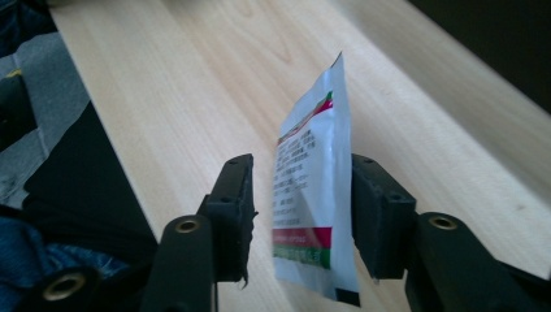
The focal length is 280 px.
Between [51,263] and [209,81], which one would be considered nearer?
[209,81]

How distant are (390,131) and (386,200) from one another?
0.091 m

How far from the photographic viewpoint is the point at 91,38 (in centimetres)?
21.7

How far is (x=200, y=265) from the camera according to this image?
5.5 cm

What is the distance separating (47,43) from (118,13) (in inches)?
50.91

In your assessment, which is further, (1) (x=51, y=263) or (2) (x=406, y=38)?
(1) (x=51, y=263)

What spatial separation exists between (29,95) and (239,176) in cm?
141.4

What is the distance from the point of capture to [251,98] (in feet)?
0.570

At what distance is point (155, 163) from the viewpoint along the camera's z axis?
17.5 cm

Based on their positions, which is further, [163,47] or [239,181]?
[163,47]

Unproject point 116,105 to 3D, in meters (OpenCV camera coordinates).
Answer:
(-0.110, -0.034, 0.194)

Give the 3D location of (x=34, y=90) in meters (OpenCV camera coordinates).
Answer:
(-0.947, -0.257, 1.103)

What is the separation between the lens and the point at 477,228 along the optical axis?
0.129 m

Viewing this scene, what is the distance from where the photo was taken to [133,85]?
0.643ft

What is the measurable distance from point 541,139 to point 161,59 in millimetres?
224

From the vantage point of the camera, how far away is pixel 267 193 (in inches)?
6.10

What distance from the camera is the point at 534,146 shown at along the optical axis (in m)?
0.133
